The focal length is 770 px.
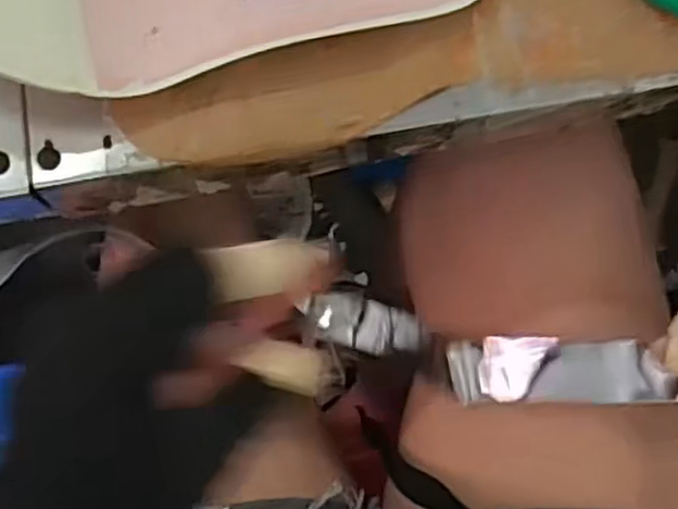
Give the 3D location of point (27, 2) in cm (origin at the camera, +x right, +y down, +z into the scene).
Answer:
(-12.7, -10.1, 31.1)

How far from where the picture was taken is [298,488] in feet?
1.444

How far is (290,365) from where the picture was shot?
241mm

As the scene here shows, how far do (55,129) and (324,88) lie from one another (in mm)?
116

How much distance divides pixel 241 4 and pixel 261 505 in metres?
0.264

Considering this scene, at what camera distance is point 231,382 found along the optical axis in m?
0.236

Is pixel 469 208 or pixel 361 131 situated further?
pixel 469 208

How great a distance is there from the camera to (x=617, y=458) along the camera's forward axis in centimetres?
41.3

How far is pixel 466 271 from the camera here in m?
0.443

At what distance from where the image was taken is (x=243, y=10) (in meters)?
0.315

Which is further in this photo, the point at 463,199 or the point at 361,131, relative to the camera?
the point at 463,199

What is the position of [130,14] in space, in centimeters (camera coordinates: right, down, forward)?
(-8.6, -9.6, 31.6)

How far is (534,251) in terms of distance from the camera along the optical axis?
0.426 meters

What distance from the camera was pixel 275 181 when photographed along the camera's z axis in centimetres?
93.0

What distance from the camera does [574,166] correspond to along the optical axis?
0.433 meters

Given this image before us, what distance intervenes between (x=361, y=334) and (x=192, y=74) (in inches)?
9.05

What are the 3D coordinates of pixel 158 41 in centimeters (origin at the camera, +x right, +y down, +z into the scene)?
(-7.4, -8.5, 31.5)

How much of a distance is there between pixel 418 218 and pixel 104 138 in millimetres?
210

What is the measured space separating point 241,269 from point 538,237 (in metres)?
0.241
